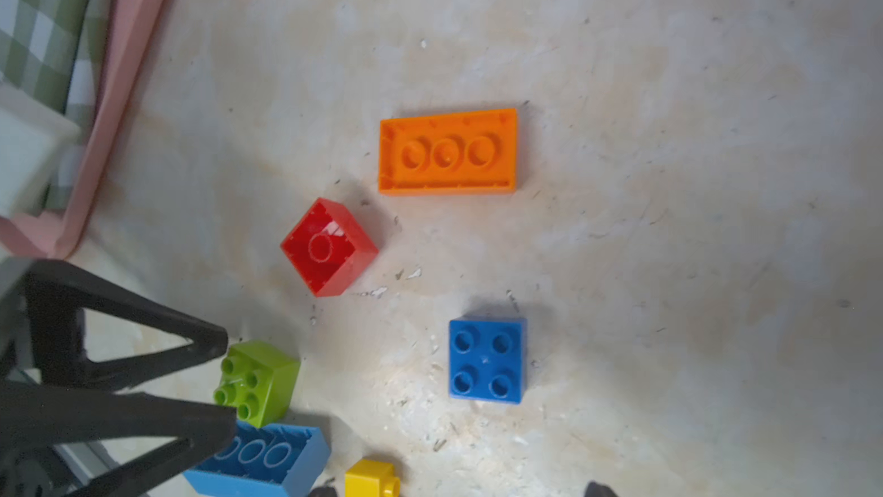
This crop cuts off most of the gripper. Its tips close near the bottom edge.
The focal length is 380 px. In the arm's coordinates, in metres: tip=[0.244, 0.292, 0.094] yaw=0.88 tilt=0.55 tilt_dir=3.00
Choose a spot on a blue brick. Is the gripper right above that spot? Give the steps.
Blue brick: at (487, 343)
Where the gripper would land: (512, 410)
Offset right in the picture ≈ -0.011 m
Offset up in the picture ≈ 0.026 m
Picture right, in the arm's axes = (cos(yaw), sin(yaw)) = (cos(0.88), sin(0.88)) = (0.637, 0.771)
Picture up, in the arm's axes = (-sin(yaw), cos(yaw)) = (-0.771, 0.637)
Move = offset right * picture right + offset up * picture up = -0.011 * (0.637, 0.771) + 0.026 * (-0.771, 0.637) = (-0.027, 0.008) m
Goal = tip + move = (0.244, 0.292) + (-0.027, 0.008) = (0.217, 0.300) m
Length of the move = sqrt((-0.027)^2 + 0.008^2) = 0.028 m
Lined up (within 0.02 m)? 0.028 >= 0.02, so no
